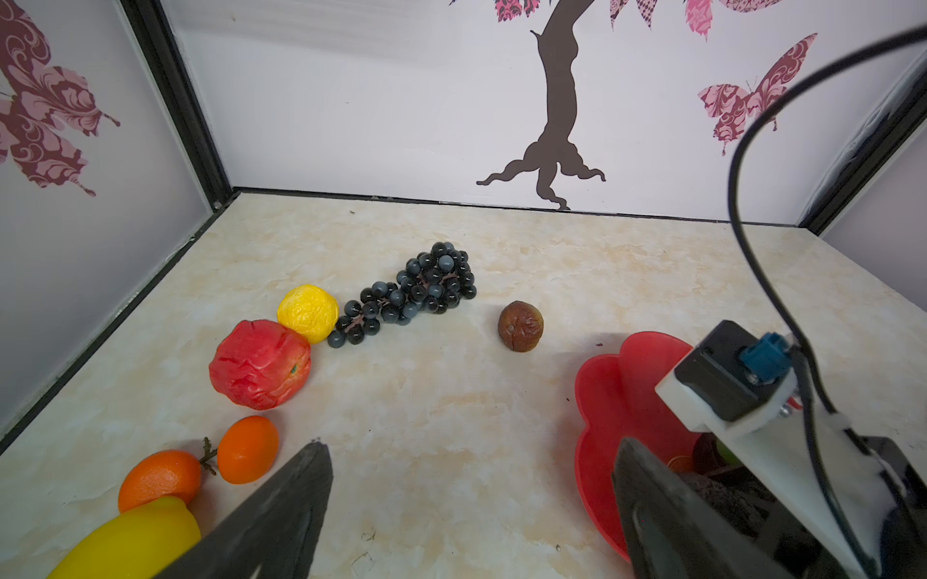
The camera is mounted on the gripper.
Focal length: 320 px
[INFO] the red fruit bowl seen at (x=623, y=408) forward offset from the gripper tips along the gripper's pointing direction (inches): 6.5
[INFO] fingertip-to-brown fig lateral offset (inches; use signs: + is left): -2.2
[INFO] the brown fig along-axis offset from the jaw tips (inches): 8.9
[INFO] L/R of the red fruit bowl w.r.t. gripper: right
